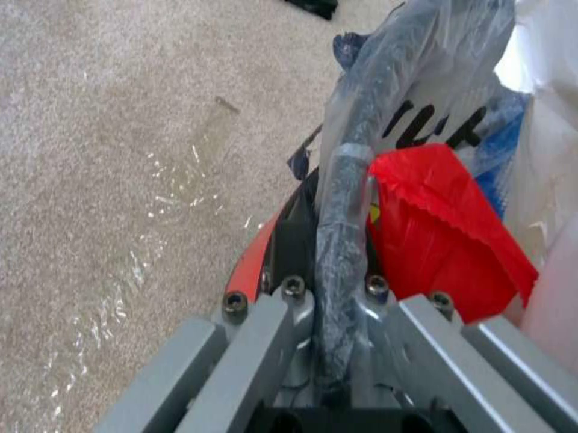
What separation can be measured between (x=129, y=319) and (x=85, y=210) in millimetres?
116

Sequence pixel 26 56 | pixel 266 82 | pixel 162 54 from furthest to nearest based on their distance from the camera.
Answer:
pixel 266 82 → pixel 162 54 → pixel 26 56

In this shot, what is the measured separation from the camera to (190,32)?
0.520 m

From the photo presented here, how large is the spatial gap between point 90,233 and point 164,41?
0.279 m

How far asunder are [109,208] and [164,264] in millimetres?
85

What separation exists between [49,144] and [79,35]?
6.13 inches

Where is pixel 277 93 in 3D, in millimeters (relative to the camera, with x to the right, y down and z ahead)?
(-22, -168, 540)

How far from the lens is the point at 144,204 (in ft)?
1.240

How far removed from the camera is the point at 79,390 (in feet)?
0.941

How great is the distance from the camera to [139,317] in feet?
1.079

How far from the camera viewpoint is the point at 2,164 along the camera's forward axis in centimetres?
33.7

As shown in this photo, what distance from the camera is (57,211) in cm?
33.9

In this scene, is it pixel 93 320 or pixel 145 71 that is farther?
pixel 145 71

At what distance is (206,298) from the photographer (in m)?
0.362

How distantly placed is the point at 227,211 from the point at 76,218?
180 millimetres

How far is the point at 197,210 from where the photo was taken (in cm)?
40.0

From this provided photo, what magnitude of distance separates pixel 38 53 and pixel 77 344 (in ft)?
1.034

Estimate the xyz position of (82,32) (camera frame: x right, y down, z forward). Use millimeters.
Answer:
(-314, -208, 441)

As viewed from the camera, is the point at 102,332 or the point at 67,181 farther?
the point at 67,181

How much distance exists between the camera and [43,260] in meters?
0.316

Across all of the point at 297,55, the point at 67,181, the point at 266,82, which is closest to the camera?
the point at 67,181

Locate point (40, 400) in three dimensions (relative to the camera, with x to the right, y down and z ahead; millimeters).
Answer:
(-235, 131, 274)
